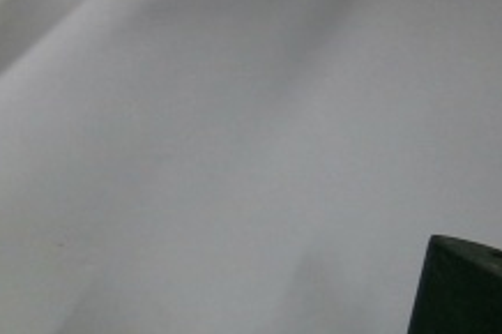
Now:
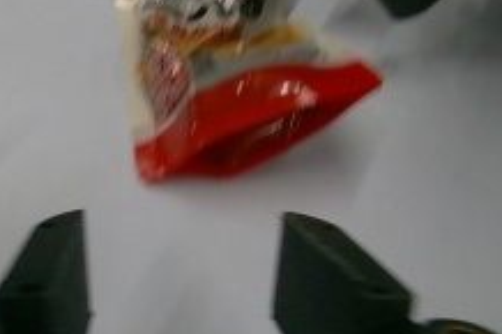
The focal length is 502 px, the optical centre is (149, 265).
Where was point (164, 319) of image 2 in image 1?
[293, 84]
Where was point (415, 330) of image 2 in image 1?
on the gripper
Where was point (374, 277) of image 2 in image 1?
on the gripper
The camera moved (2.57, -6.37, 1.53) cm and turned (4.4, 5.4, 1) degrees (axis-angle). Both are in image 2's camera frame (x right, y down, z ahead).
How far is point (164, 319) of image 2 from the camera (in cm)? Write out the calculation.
In image 1: (293, 84)
Lens distortion: small
With the camera's turn undone = (293, 84) rotated by (-4.4, -5.4, -1) degrees = (238, 128)
Shift in y = 128 − 319 = -191 px
Pixels from centre = 128 − 265 = -137 px
Depth = (focal length × move down − pixels from centre × move ahead) / shift = (502 × (-6.37) − (-137) × 1.53) / (-191) = (-3197.74 − (-209.61)) / (-191) = -2988.13 / (-191) = 15.6 cm
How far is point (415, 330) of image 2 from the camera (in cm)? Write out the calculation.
In image 1: it moves with the camera, so can't triangulate
Depth by eye ≈ 7.6 cm
